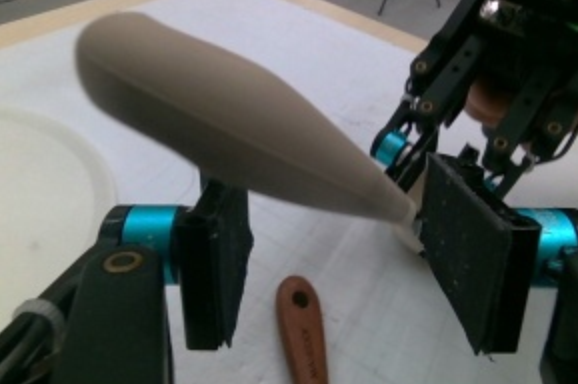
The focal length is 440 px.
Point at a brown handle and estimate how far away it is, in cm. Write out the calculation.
Position in the image: (299, 317)
Endpoints: (284, 343), (322, 339)
Size in the image = √((322 - 284)² + (343 - 339)²) = 38 px
Physical size ≈ 1.9 cm
Depth = focal length · physical size / size in the image = 440 · 1.9 / 38 = 22.0 cm
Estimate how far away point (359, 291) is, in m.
0.26
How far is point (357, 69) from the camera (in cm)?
46.9
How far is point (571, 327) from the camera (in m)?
0.07
